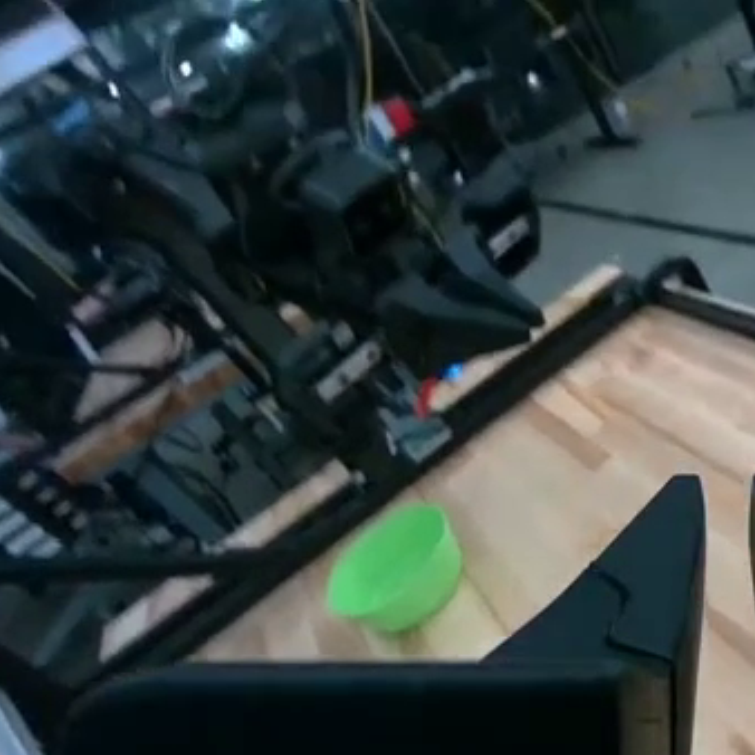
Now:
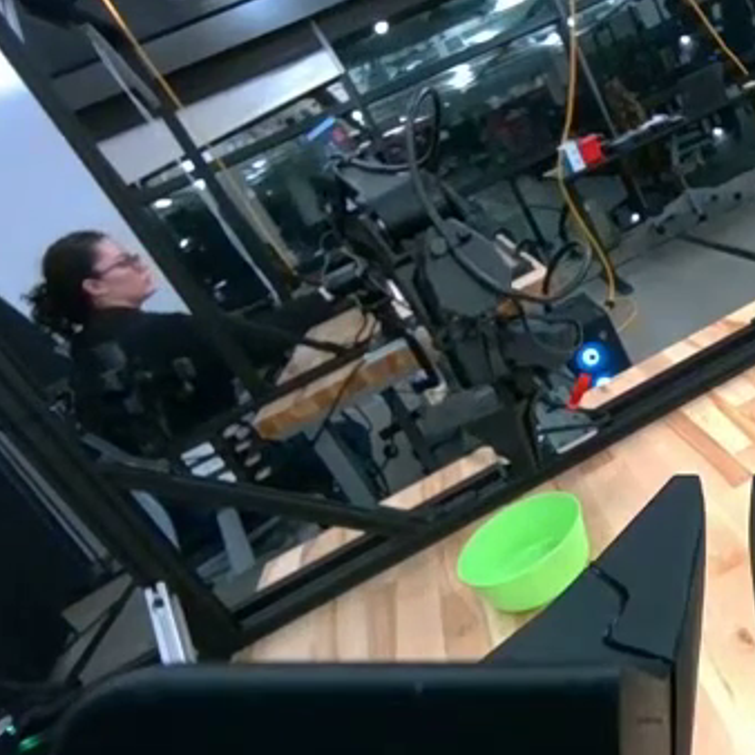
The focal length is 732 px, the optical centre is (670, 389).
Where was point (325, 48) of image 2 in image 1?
[57, 13]
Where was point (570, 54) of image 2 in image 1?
[359, 7]
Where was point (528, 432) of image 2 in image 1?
[381, 442]
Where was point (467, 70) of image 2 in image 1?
[241, 29]
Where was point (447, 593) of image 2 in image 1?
[322, 626]
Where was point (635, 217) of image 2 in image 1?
[459, 181]
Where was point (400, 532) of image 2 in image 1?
[258, 569]
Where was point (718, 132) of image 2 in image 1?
[532, 84]
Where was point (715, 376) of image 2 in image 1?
[562, 359]
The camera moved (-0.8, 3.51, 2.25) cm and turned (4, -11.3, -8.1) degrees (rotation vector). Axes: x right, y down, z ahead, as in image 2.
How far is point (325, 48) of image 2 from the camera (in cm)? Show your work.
In image 1: (57, 13)
Lens distortion: too large to triangulate
Estimated depth ~ 407.8 cm
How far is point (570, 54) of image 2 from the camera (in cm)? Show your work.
In image 1: (359, 7)
Lens distortion: small
With the camera's turn undone = (359, 7) rotated by (-4, 11.3, 8.1) degrees = (572, 61)
Parallax in y = 61 - 54 = 7 px, too small to triangulate
Estimated depth ~ 413.8 cm
